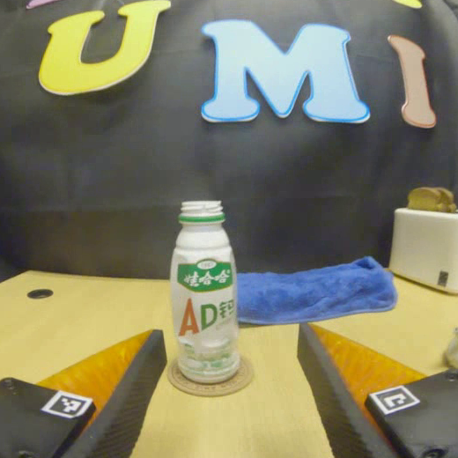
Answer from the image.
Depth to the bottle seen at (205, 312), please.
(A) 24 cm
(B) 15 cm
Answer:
(A) 24 cm
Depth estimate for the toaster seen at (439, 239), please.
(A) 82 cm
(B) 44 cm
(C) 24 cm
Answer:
(B) 44 cm
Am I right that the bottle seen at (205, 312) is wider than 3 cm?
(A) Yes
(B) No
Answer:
(A) Yes
